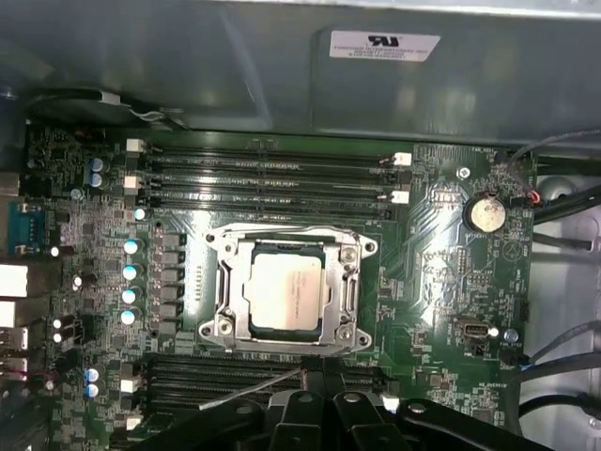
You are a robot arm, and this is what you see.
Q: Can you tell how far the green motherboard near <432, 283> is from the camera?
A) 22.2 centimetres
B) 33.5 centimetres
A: A)
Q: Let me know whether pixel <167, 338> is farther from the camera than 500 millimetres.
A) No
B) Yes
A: A)
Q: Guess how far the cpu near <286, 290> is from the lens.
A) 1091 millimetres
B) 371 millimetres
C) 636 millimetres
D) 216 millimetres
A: D)
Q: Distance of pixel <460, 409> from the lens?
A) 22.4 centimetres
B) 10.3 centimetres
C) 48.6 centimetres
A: A)
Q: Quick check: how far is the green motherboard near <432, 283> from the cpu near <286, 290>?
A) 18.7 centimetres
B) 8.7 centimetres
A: B)
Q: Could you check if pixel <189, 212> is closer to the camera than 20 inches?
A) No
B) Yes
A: B)
